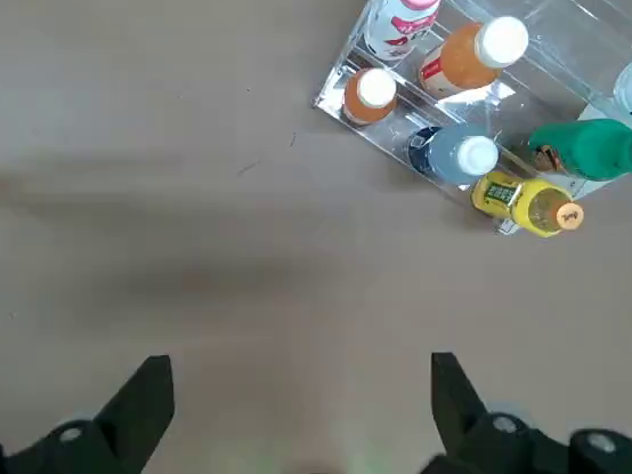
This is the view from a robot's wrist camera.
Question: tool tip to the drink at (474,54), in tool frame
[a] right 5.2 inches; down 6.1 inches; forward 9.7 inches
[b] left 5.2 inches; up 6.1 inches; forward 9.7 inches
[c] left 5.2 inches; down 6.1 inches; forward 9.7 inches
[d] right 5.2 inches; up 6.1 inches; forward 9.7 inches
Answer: d

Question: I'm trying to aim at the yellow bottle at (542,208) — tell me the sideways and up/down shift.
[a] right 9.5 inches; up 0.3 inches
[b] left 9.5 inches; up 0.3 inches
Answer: a

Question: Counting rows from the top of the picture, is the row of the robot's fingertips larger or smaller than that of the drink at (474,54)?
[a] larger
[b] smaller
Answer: a

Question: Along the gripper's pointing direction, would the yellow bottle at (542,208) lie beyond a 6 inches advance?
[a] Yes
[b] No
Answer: a

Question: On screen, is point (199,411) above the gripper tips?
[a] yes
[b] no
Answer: b

